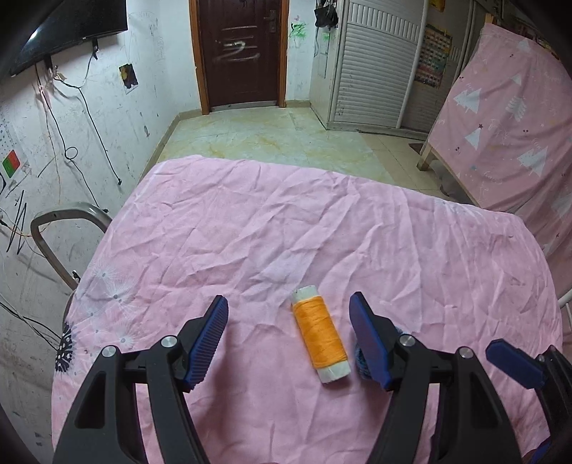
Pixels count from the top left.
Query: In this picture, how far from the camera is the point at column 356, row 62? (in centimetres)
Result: 122.3 centimetres
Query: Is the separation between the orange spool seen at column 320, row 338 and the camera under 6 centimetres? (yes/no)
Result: no
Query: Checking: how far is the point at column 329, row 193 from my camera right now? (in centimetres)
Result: 19.0 centimetres
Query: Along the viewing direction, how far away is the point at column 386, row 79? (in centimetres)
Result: 134.3 centimetres
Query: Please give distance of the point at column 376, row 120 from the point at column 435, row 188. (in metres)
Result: 0.857 metres
